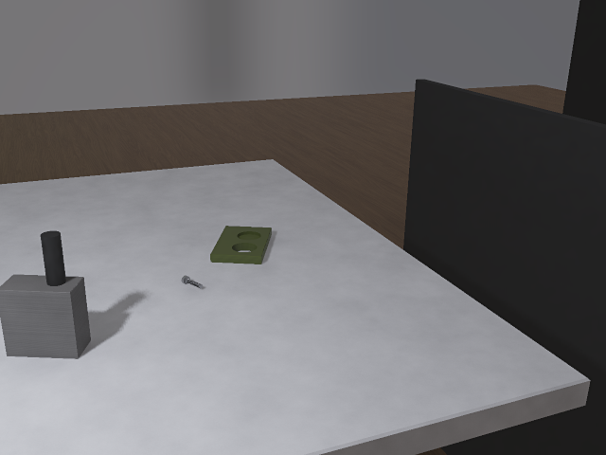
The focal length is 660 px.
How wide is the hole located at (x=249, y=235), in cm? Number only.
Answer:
3.2
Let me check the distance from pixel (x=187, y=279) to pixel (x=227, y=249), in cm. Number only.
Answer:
8.8
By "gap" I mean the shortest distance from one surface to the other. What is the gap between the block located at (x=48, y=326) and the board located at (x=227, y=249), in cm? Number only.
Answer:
21.0
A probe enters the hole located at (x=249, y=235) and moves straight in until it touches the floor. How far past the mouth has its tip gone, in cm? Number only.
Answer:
0.4
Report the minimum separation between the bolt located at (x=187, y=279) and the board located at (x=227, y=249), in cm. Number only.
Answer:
5.9
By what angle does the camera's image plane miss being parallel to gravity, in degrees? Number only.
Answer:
21
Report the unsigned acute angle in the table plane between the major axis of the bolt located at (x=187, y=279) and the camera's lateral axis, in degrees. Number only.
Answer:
41
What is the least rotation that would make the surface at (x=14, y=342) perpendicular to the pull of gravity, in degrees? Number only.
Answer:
90
